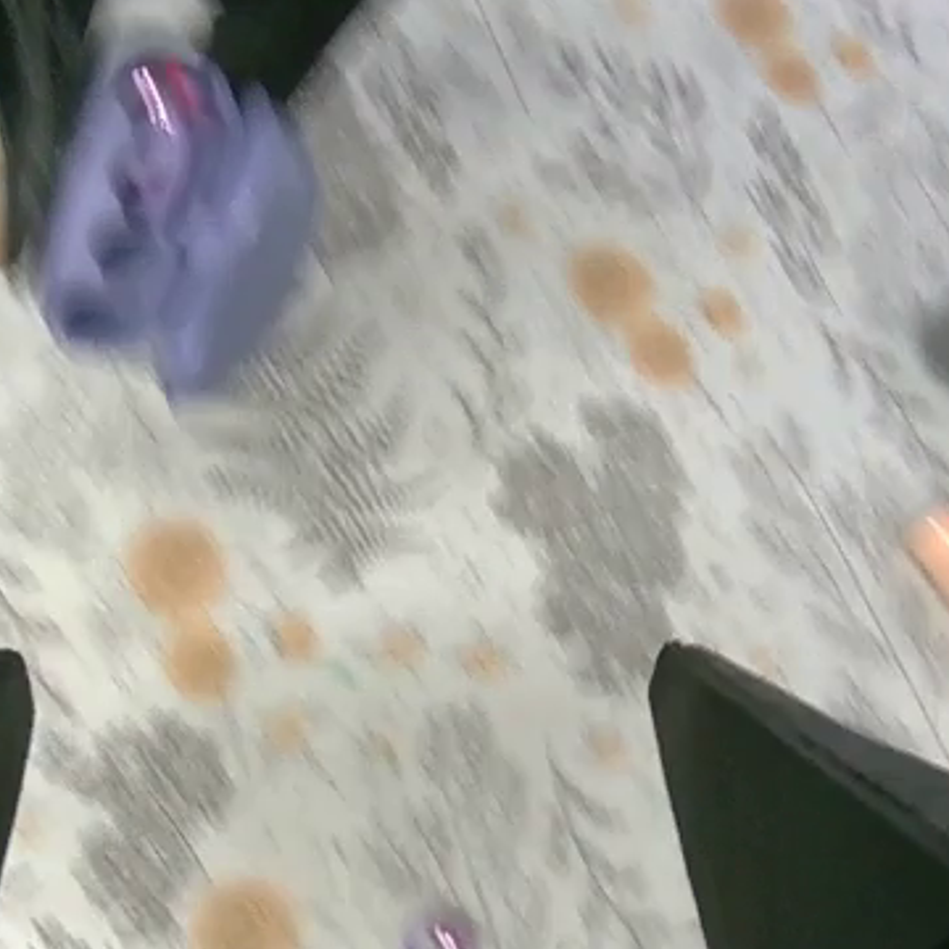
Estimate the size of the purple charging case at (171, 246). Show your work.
Actual size ≈ 5.6 cm
Edge pixels: (138, 349), (226, 84)
Apparent size = √((226 − 138)² + (349 − 84)²) = 279 px
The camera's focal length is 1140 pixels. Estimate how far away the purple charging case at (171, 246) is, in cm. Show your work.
Distance = focal length × actual size ÷ apparent size = 1140 × 5.6 ÷ 279 = 22.9 cm
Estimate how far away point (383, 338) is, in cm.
50.8
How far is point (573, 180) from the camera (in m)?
0.541
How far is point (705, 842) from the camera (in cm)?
12.9
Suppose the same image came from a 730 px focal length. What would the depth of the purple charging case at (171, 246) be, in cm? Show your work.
Distance = focal length × actual size ÷ apparent size = 730 × 5.6 ÷ 279 = 14.7 cm
